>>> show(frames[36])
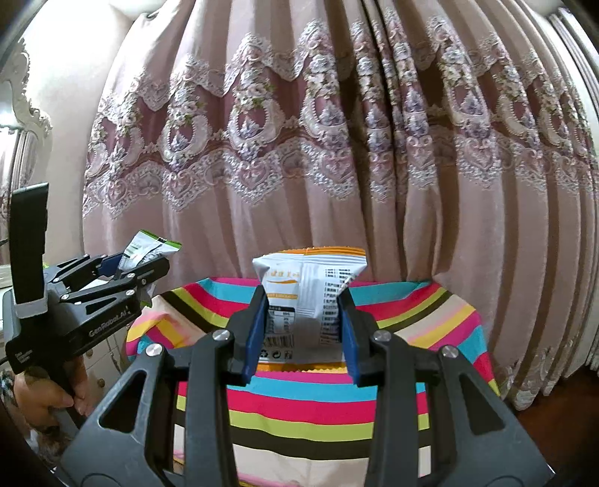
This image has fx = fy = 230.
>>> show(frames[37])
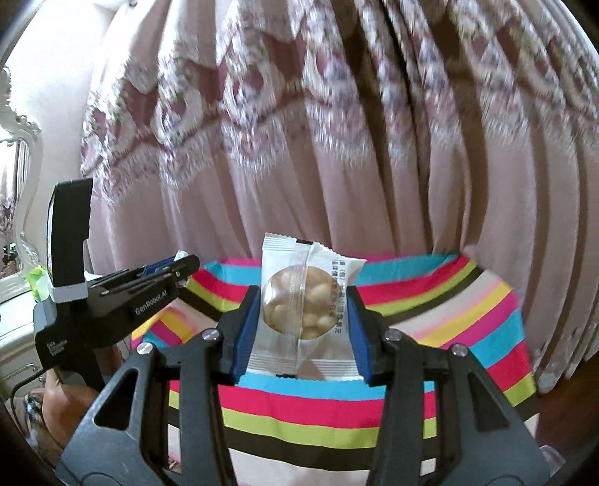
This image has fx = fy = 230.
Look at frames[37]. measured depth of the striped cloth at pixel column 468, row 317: 37.4 cm
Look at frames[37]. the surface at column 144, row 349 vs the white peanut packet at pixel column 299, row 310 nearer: the surface at column 144, row 349
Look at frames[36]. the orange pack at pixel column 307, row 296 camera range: 10.7 cm
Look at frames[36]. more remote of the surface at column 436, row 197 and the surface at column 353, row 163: the surface at column 353, row 163
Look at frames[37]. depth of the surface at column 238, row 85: 55.7 cm
